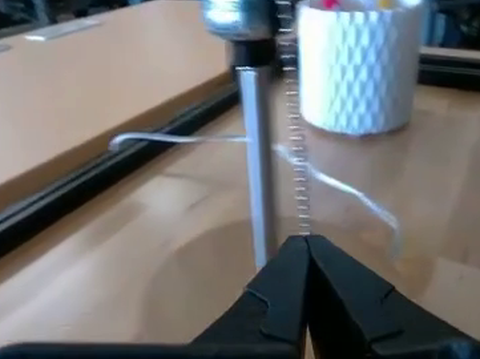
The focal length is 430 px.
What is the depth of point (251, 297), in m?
0.07
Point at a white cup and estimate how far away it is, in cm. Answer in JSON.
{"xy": [360, 39], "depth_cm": 37.8}
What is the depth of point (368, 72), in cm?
39.1
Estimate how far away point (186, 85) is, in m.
0.67
